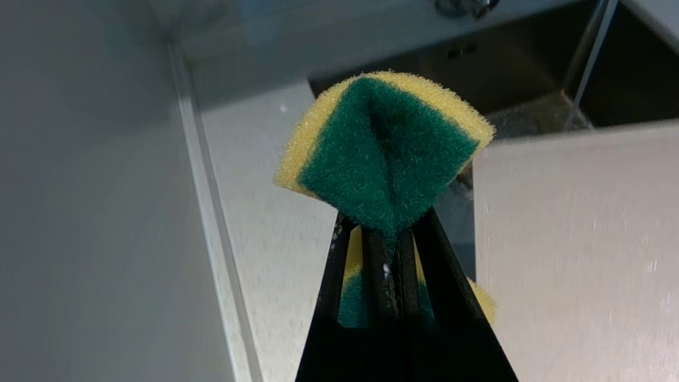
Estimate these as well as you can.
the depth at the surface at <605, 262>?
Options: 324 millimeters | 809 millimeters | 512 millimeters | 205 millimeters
324 millimeters
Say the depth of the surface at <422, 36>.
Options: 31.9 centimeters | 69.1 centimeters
69.1 centimeters
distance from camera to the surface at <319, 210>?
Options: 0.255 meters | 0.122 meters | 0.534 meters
0.534 meters
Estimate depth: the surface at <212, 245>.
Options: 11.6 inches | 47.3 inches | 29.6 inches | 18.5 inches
18.5 inches
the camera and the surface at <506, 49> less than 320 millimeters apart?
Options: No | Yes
No
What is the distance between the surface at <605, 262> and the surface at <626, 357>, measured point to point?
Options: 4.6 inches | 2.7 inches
2.7 inches
